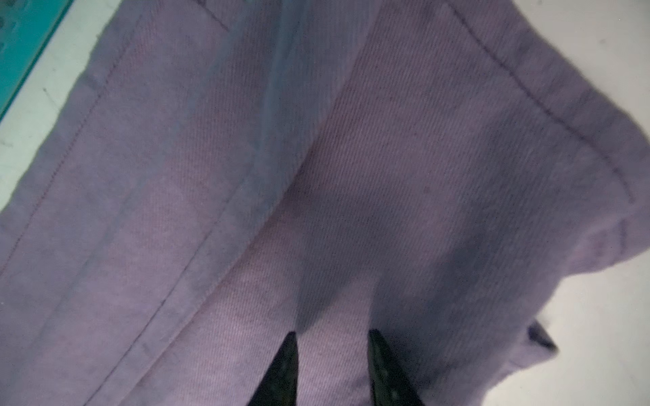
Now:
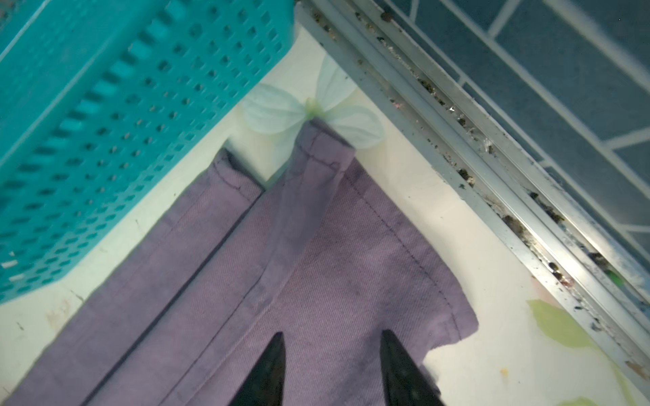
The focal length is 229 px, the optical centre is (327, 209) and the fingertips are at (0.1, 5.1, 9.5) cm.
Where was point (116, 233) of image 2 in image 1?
[19, 116]
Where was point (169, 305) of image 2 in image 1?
[116, 221]
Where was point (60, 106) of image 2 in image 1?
out of view
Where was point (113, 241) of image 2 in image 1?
[18, 127]
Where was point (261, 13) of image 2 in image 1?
out of view
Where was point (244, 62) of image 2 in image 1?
out of view
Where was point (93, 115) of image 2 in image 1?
out of view
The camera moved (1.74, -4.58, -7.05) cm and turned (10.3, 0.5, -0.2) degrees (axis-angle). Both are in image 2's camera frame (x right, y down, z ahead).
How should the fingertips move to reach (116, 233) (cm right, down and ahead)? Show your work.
In image 1: (19, 116)
Lens distortion: small
With the camera's turn undone = (19, 116) rotated by (-10.3, -0.5, 0.2) degrees = (31, 159)
Shift in x = 31 - 116 = -85 px
Pixels from centre = 31 - 327 = -296 px
Depth = (focal length · move right - pixels from centre · move ahead) / shift = (229 · 1.74 - (-296) · (-7.05)) / (-85) = (398.46 - 2086.8) / (-85) = -1688.34 / (-85) = 19.9 cm
Right of the camera = (x - centre x) · depth / focal length = (116 - 327) · 19.9 / 229 = -18.3 cm
Down from the camera = (y - centre y) · depth / focal length = (233 - 209) · 19.9 / 229 = 2.1 cm
Offset = (right, down, depth) - fingertips = (-18.3, 2.1, 19.9) - (0.1, 5.1, 9.5) = (-18.4, -3.0, 10.4) cm
Is that point where the fingertips would close? no
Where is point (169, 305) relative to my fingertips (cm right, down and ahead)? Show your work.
In image 1: (116, 221)
Lens distortion: small
With the camera's turn undone = (116, 221) rotated by (-10.3, -0.5, 0.2) degrees = (107, 263)
Shift in x = 107 - 169 = -62 px
Pixels from centre = 107 - 327 = -220 px
Depth = (focal length · move right - pixels from centre · move ahead) / shift = (229 · 1.74 - (-220) · (-7.05)) / (-62) = (398.46 - 1551) / (-62) = -1152.54 / (-62) = 18.6 cm
Right of the camera ≈ -12.9 cm
Down from the camera ≈ 7.3 cm
Offset = (right, down, depth) - fingertips = (-12.9, 7.3, 18.6) - (0.1, 5.1, 9.5) = (-13.0, 2.2, 9.1) cm
Is that point where the fingertips would close? no
